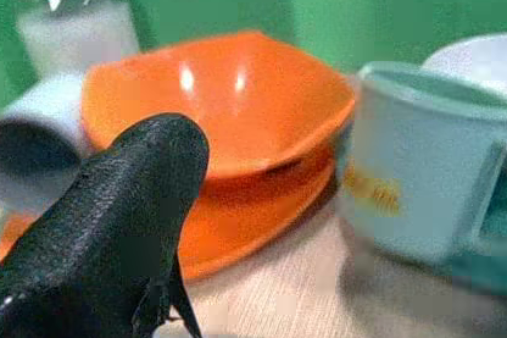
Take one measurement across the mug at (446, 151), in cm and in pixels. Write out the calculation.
True span ≈ 9.1 cm
Edge pixels: (428, 261), (459, 79)
Apparent span = √((459 − 428)² + (261 − 79)²) = 185 px
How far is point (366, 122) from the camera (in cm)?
24.3
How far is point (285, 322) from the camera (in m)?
0.258
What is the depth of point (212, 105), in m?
0.393
